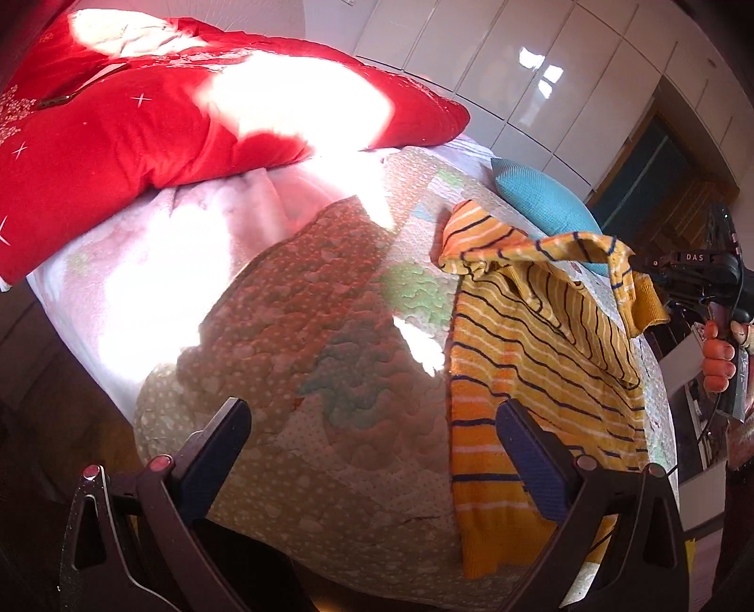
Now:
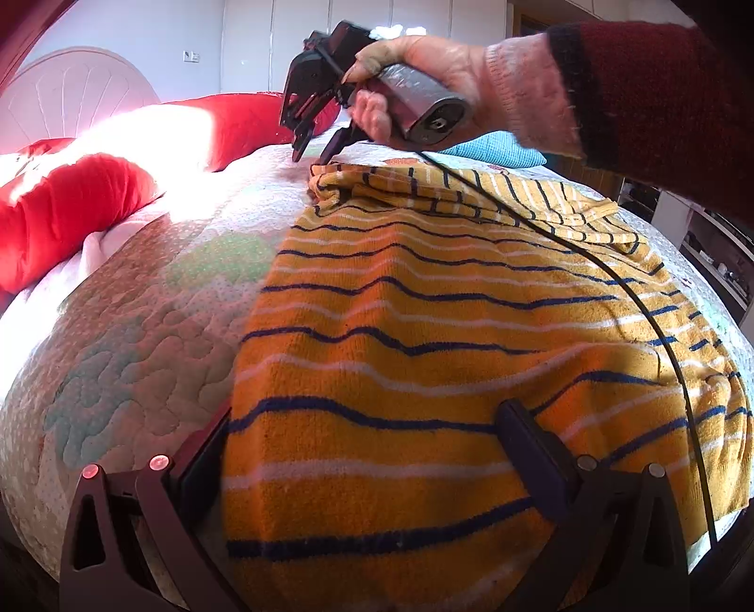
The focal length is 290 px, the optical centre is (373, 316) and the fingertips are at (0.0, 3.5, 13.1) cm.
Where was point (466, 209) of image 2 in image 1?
[555, 320]
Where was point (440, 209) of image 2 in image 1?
[542, 313]
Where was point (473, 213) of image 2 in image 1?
[557, 324]
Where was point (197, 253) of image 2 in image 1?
[396, 274]
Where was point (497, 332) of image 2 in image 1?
[545, 413]
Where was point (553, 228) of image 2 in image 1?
[592, 353]
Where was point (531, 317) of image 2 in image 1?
[559, 410]
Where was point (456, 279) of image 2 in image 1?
[536, 375]
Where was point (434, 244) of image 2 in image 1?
[532, 343]
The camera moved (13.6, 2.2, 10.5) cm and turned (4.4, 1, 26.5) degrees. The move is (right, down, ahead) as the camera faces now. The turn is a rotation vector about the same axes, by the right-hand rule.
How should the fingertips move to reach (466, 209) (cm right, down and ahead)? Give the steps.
In image 1: (555, 320)
Lens distortion: too large to triangulate
Depth by eye ≈ 24.7 cm
Right of the camera ≈ 8.7 cm
Down from the camera ≈ -9.9 cm
From the fingertips = (right, down, depth) - fingertips = (8.7, -9.9, 24.7) - (0.0, 3.5, 13.1) = (8.7, -13.4, 11.6) cm
Between the fingers? no
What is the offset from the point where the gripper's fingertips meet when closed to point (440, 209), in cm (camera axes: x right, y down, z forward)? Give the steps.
In image 1: (542, 313)
Lens distortion: too large to triangulate
Depth by eye ≈ 24.7 cm
Right of the camera ≈ 6.1 cm
Down from the camera ≈ -9.7 cm
From the fingertips = (right, down, depth) - fingertips = (6.1, -9.7, 24.7) - (0.0, 3.5, 13.1) = (6.1, -13.2, 11.6) cm
Between the fingers? no
